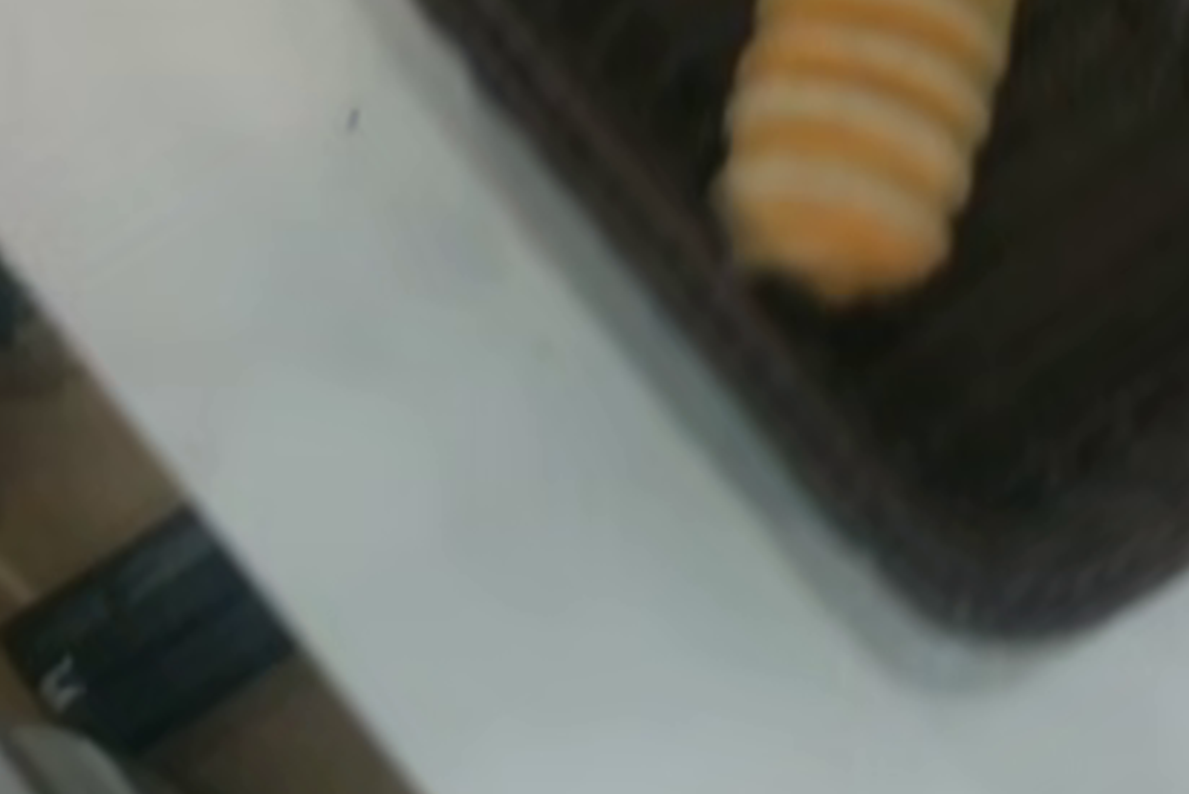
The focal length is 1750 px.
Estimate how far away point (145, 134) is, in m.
0.495
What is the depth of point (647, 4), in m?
0.481
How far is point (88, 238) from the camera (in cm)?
49.1
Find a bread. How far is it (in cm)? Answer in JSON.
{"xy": [875, 62], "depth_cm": 42.1}
